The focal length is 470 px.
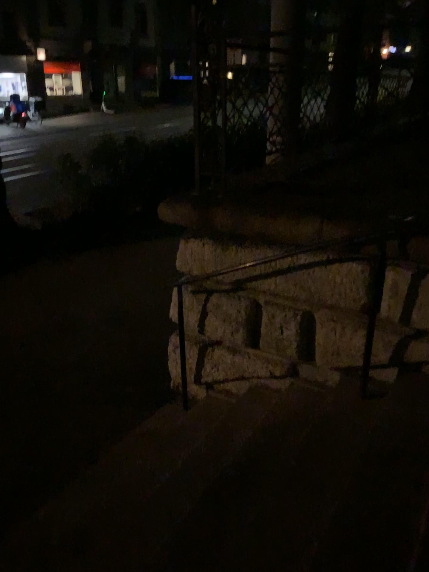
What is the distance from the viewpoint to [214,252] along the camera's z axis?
3.32 m

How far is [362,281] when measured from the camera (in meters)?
2.82

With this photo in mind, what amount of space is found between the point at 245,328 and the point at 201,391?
2.41ft

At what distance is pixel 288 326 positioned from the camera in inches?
125

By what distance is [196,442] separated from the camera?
9.77ft

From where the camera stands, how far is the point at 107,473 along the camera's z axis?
117 inches

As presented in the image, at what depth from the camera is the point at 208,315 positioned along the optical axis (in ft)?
11.5

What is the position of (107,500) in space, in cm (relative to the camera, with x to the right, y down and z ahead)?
(-60, 125, 268)

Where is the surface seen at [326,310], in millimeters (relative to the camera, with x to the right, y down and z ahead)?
(713, 195, 3004)

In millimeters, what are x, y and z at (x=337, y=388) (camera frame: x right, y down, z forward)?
(788, 694, 3020)

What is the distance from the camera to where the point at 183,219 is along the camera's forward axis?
3279 millimetres

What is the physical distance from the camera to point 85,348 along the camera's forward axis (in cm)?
446

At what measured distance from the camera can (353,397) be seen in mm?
2875

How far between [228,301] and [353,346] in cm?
90
